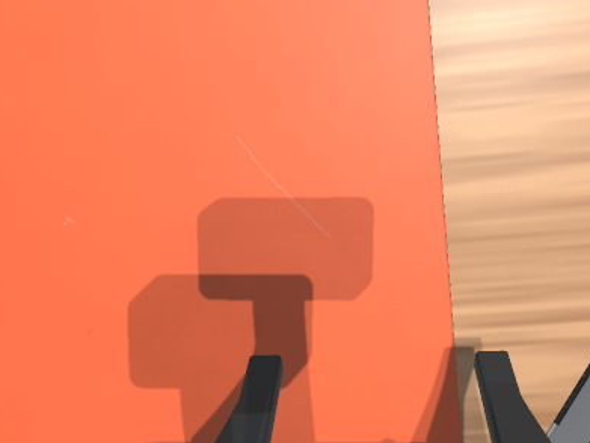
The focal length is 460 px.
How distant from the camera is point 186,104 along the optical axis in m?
0.145

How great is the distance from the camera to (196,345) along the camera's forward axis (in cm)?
16.3

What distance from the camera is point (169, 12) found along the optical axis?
0.140m

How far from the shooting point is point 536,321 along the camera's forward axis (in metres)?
0.137

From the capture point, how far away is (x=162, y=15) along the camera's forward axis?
0.462 ft

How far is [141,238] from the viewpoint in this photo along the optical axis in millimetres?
159

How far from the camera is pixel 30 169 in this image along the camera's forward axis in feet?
0.528

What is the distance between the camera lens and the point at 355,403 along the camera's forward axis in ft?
0.513

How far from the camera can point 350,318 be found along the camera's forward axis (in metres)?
0.150
